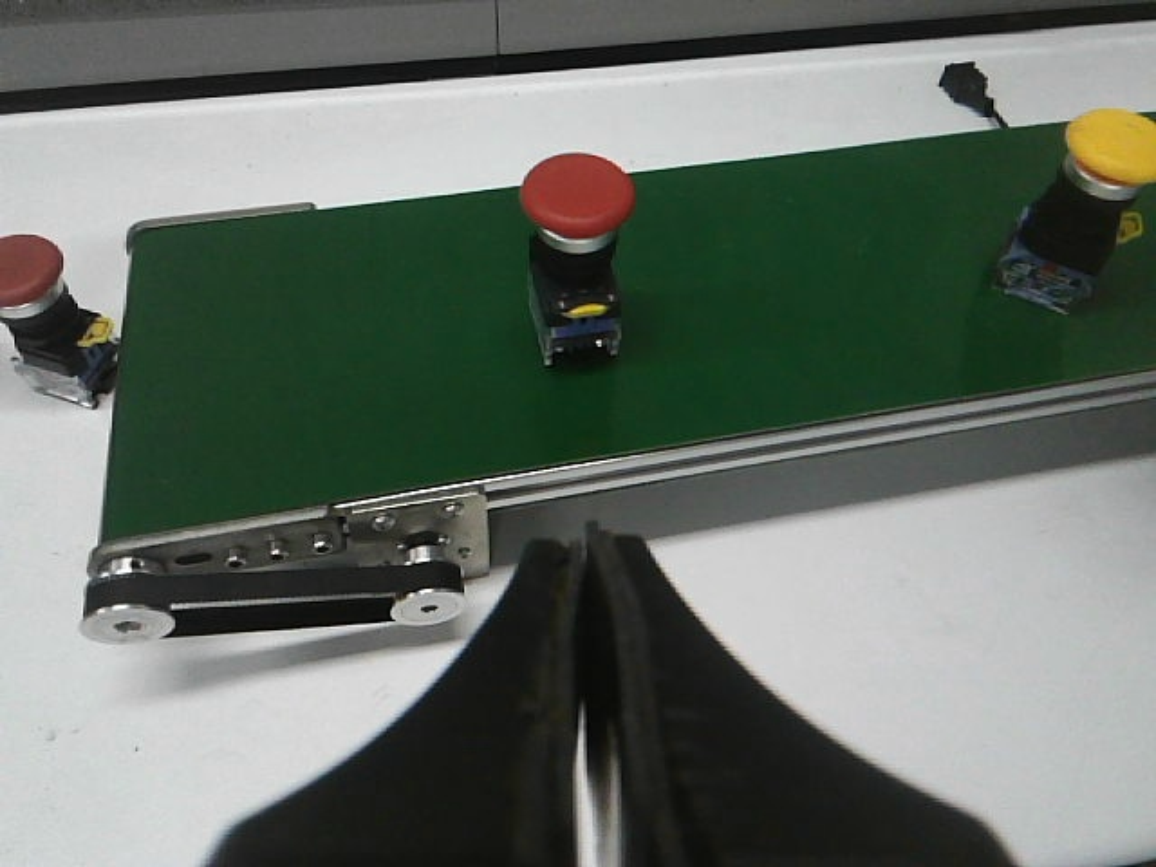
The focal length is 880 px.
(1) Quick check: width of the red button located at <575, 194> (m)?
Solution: Approx. 0.04 metres.
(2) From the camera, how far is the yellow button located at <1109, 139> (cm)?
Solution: Approx. 32 centimetres.
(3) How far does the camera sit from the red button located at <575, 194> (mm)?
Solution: Approx. 291 millimetres.
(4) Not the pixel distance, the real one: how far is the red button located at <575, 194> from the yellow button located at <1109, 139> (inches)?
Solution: Approx. 8 inches.
